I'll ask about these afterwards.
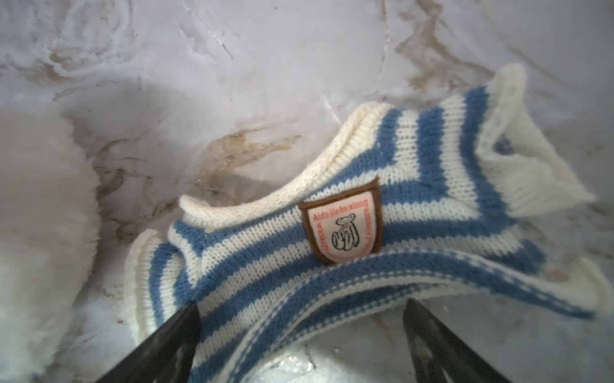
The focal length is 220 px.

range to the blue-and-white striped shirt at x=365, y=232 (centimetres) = 9.2
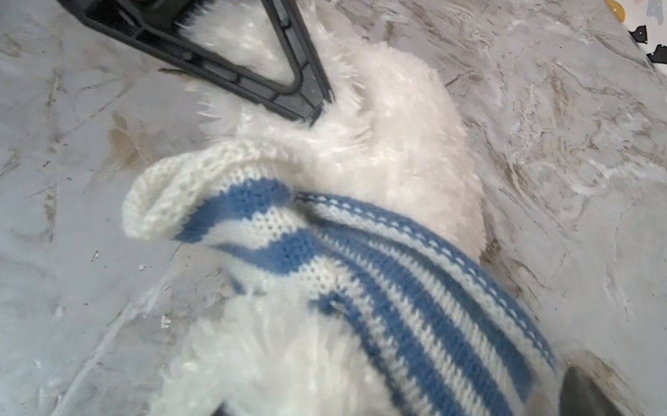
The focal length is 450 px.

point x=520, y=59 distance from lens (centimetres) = 46.2
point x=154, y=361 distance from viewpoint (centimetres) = 28.4
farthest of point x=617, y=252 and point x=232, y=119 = point x=617, y=252
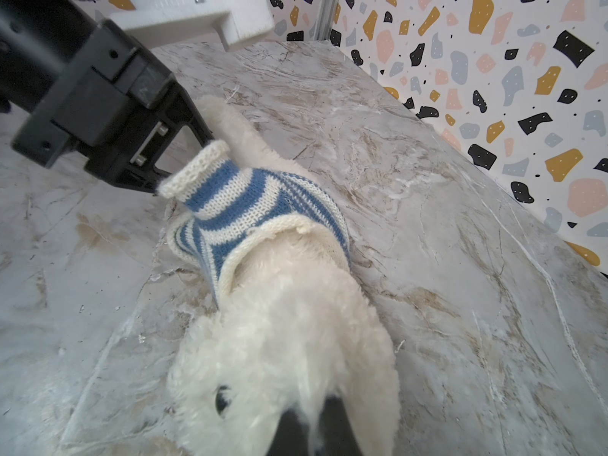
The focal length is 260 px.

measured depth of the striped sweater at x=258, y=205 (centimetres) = 15.0
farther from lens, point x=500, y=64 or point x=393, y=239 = point x=500, y=64
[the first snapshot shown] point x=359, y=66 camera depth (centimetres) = 11.5
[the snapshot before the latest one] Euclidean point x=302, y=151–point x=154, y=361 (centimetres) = 17.5
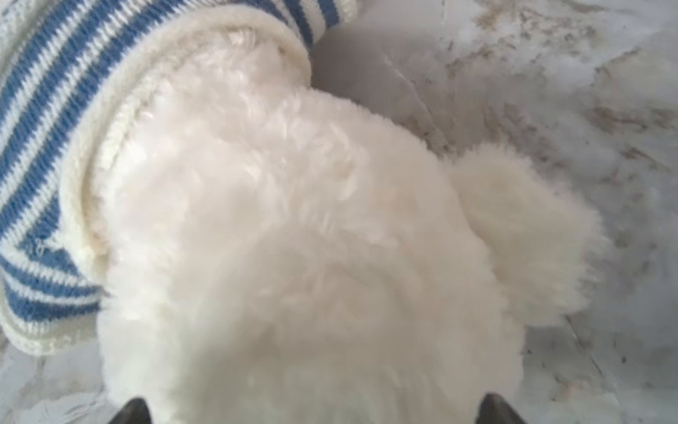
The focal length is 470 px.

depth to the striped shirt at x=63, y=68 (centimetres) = 13.6
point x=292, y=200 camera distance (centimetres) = 12.0
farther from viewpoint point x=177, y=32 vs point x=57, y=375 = point x=57, y=375
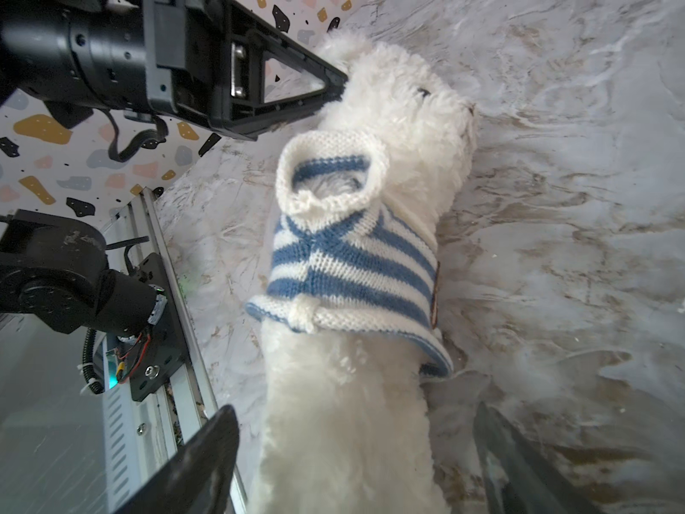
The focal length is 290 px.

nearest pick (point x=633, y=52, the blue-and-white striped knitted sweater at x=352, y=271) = blue-and-white striped knitted sweater at x=352, y=271
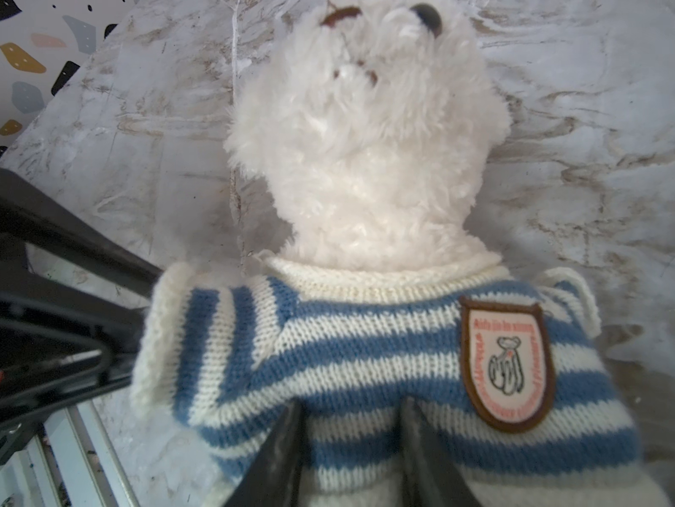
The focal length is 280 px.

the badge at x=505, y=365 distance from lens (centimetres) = 8.4
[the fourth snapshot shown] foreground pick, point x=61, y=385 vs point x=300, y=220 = point x=300, y=220
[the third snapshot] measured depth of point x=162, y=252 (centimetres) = 26.4
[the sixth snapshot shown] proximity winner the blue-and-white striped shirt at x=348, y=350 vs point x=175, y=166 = blue-and-white striped shirt at x=348, y=350
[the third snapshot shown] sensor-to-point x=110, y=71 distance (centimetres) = 11.1
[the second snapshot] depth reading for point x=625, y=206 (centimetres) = 39.8
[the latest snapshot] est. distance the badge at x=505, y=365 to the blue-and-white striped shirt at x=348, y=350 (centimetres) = 4.8
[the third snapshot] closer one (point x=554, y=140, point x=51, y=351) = point x=51, y=351
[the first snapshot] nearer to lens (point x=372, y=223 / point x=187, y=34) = point x=372, y=223
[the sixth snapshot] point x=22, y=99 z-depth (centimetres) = 42.3
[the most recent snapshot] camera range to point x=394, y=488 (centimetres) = 8.4
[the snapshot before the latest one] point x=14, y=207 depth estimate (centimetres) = 50.7
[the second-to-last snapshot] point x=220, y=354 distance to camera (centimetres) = 30.8
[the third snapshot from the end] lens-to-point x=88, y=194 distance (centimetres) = 13.6
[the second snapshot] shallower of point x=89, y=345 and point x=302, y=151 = point x=302, y=151
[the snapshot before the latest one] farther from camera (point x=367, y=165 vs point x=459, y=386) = point x=459, y=386
